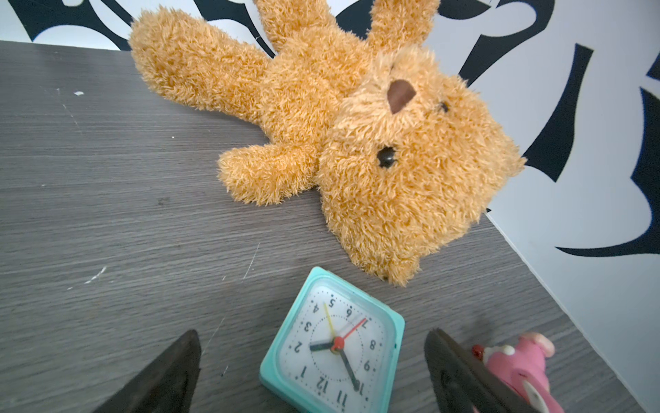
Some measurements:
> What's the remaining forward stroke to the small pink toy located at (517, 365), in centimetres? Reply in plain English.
Projected onto the approach axis, the distance from the fingertips to the small pink toy located at (517, 365) comes to 1.7 centimetres.
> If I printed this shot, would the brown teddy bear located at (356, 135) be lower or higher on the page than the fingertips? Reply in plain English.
The brown teddy bear located at (356, 135) is higher in the shot.
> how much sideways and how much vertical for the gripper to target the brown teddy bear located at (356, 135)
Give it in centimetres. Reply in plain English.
The end effector points straight at the brown teddy bear located at (356, 135) after shifting 2.2 centimetres to the right and 6.2 centimetres up.
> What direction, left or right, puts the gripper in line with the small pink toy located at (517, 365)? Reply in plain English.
The small pink toy located at (517, 365) is positioned to the gripper's right.
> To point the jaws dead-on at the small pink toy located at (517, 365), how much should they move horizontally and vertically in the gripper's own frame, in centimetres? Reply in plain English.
In the gripper's own frame, pointing the fingers straight at the small pink toy located at (517, 365) calls for a shift of 11.1 centimetres to the right and 4.3 centimetres down.
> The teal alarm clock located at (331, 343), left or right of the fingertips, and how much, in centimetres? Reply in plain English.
The left-right offset of the teal alarm clock located at (331, 343) with respect to the end effector is 0.6 centimetres to the right.
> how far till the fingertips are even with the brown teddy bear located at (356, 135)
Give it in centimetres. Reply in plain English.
Projected onto the approach axis, the distance from the fingertips to the brown teddy bear located at (356, 135) comes to 8.0 centimetres.
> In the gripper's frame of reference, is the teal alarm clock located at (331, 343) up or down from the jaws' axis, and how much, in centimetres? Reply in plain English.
The TCP, moving up or down in the tool frame to center on the teal alarm clock located at (331, 343), needs to go 2.1 centimetres down.
